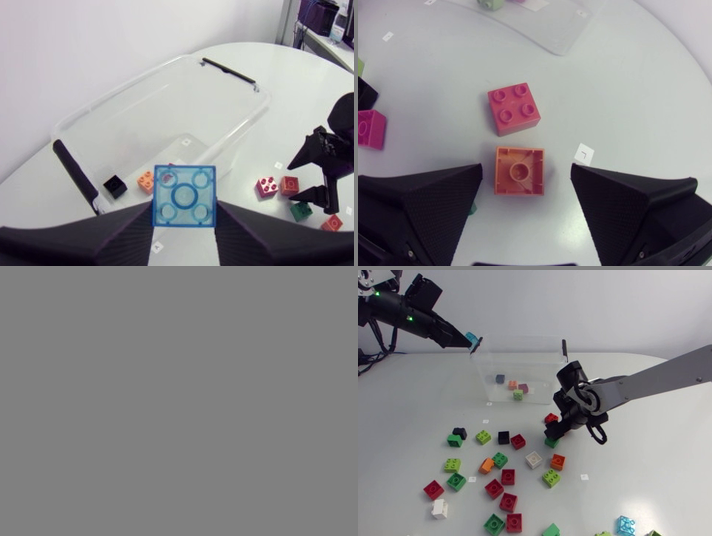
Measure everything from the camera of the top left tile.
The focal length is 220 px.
1. The light blue brick at pixel (x=185, y=194) — how wide is it in reality, in cm? A rough figure will do. Digits only.
3
2. Range to the light blue brick at pixel (x=185, y=194), in cm? A rough figure will do. Digits only.
11
